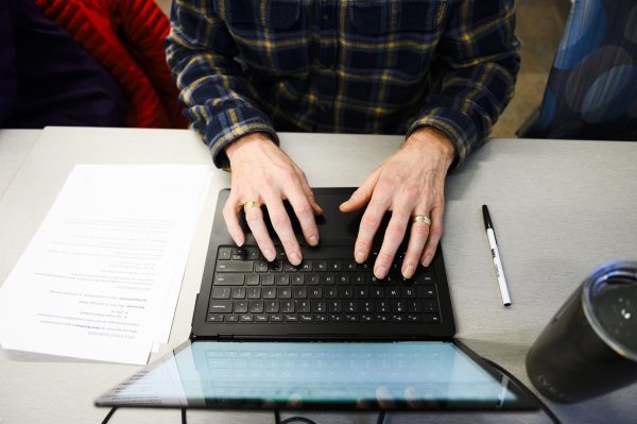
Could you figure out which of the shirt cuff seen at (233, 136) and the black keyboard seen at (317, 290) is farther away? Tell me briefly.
The shirt cuff is further away.
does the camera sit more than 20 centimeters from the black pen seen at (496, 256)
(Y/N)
Y
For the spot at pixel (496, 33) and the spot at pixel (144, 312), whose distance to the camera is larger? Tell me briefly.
the spot at pixel (496, 33)
